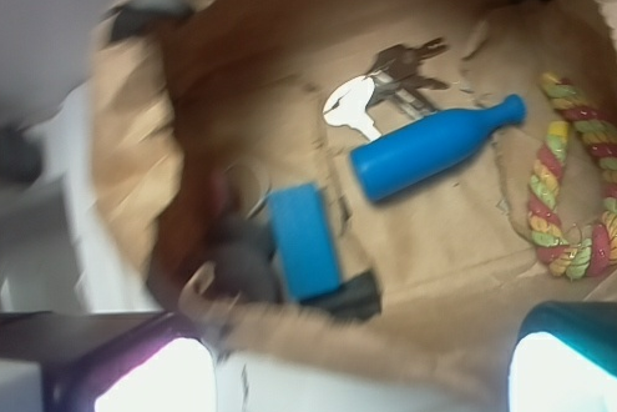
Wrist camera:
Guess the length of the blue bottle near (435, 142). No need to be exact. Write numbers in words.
one hundred nine millimetres
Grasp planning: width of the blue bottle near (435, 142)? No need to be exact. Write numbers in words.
thirty-one millimetres
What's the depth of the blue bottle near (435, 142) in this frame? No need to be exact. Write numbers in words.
two hundred thirty-three millimetres
